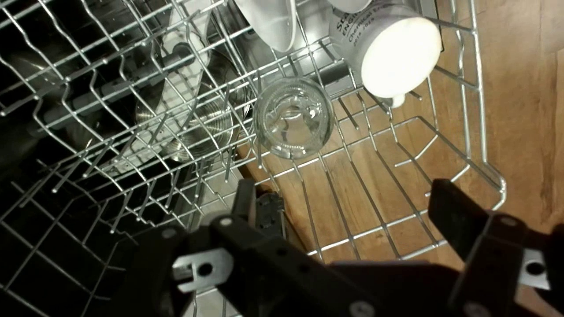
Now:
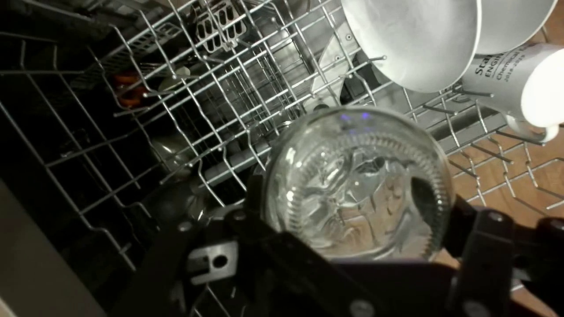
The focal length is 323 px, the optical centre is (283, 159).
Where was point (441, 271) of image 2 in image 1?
on the gripper
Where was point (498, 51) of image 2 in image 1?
[351, 10]
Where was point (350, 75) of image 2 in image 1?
[212, 9]
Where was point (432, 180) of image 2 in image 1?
moved
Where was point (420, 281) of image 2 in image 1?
on the gripper
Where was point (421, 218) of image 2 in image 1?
moved
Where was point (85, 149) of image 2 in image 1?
out of view
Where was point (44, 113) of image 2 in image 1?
out of view
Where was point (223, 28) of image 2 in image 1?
out of view
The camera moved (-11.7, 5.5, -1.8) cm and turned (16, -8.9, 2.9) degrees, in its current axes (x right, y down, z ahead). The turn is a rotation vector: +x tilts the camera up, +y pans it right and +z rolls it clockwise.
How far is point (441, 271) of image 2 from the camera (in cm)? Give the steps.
Match in image 1: it moves with the camera, so can't triangulate
Depth by eye ≈ 9.4 cm
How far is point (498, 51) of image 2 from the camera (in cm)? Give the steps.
Match in image 1: (351, 10)
Lens distortion: small
With the camera's turn undone = (351, 10) rotated by (-16, 8.9, -2.9) degrees = (392, 101)
Parallax in x = 392 − 498 = -106 px
Pixels from centre = 392 − 283 = 109 px
Depth = (focal length × move right − pixels from centre × move ahead) ÷ parallax = (323 × (-11.7) − 109 × (-1.8)) ÷ (-106) = (-3779.1 − (-196.2)) ÷ (-106) = -3582.9 ÷ (-106) = 33.8 cm
